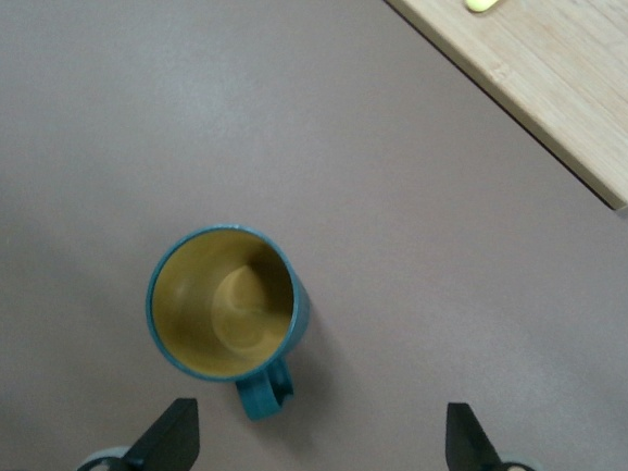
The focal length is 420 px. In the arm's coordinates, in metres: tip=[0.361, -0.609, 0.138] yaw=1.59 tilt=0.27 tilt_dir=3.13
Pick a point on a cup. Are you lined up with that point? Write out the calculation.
Cup: at (227, 298)
Going straight down, the gripper lands at: (335, 387)
Gap right in the image: about -0.080 m
Gap up in the image: about 0.067 m
Image right, in the arm's axes = (cos(yaw), sin(yaw)) = (cos(1.59), sin(1.59)) = (-0.019, 1.000)
Image up, in the arm's axes = (-sin(yaw), cos(yaw)) = (-1.000, -0.019)
Move = gap right * image right + gap up * image up = -0.080 * (-0.019, 1.000) + 0.067 * (-1.000, -0.019) = (-0.065, -0.081) m
New position = tip + move = (0.361, -0.609) + (-0.065, -0.081) = (0.296, -0.690) m
Length of the move = sqrt((-0.065)^2 + (-0.081)^2) = 0.104 m
Lined up (within 0.02 m)? 0.104 >= 0.02, so no
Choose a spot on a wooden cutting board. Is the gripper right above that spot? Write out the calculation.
Wooden cutting board: at (593, 75)
Going straight down, the gripper lands at: (335, 387)
Gap right in the image: about 0.210 m
Gap up in the image: about 0.238 m
Image right, in the arm's axes = (cos(yaw), sin(yaw)) = (cos(1.59), sin(1.59)) = (-0.019, 1.000)
Image up, in the arm's axes = (-sin(yaw), cos(yaw)) = (-1.000, -0.019)
Move = gap right * image right + gap up * image up = 0.210 * (-0.019, 1.000) + 0.238 * (-1.000, -0.019) = (-0.242, 0.205) m
New position = tip + move = (0.361, -0.609) + (-0.242, 0.205) = (0.119, -0.404) m
Length of the move = sqrt((-0.242)^2 + 0.205^2) = 0.317 m
Lined up (within 0.02 m)? 0.317 >= 0.02, so no
